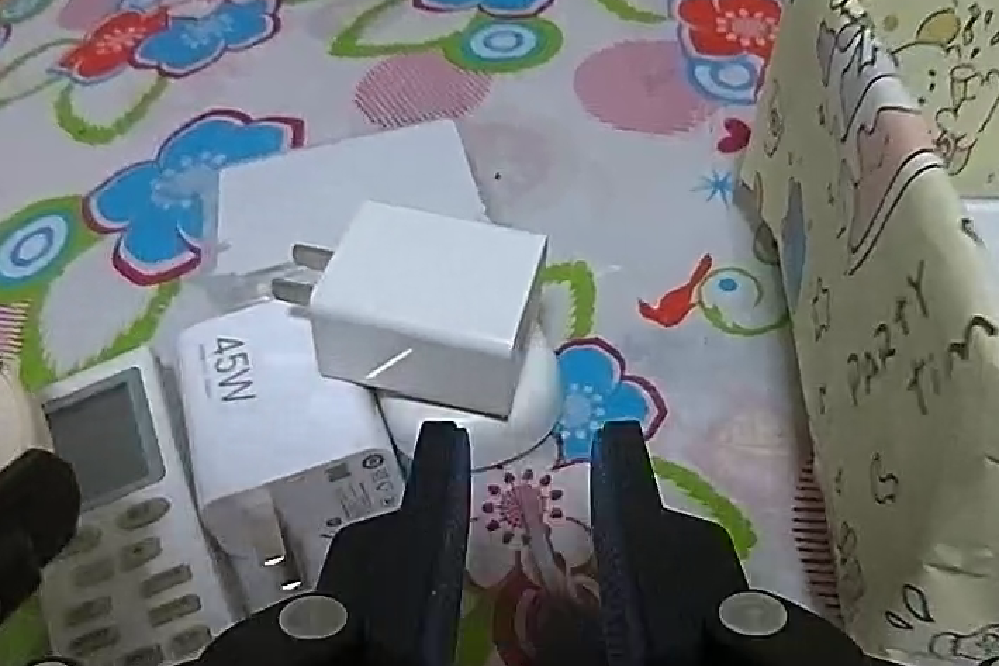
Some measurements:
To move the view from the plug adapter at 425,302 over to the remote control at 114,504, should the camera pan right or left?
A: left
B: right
A

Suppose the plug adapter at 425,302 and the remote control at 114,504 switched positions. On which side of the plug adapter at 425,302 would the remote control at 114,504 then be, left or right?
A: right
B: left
A

